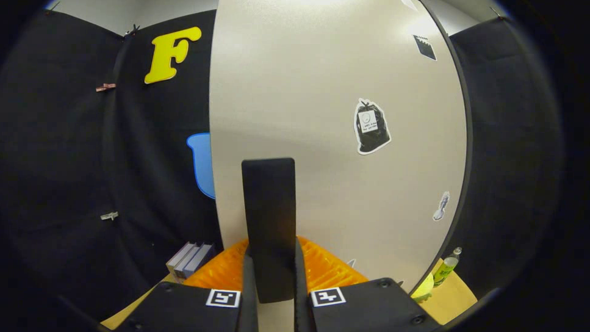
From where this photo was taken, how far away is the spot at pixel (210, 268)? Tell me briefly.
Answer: Approximately 3.8 in.
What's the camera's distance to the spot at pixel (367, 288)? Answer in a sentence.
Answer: Its depth is about 2.8 in.
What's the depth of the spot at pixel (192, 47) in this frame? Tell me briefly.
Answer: Looks like 24.3 in.
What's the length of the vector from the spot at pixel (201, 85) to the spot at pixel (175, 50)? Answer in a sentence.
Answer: They're about 9.8 in apart.
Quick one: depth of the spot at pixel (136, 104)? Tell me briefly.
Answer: Depth: 25.6 in.
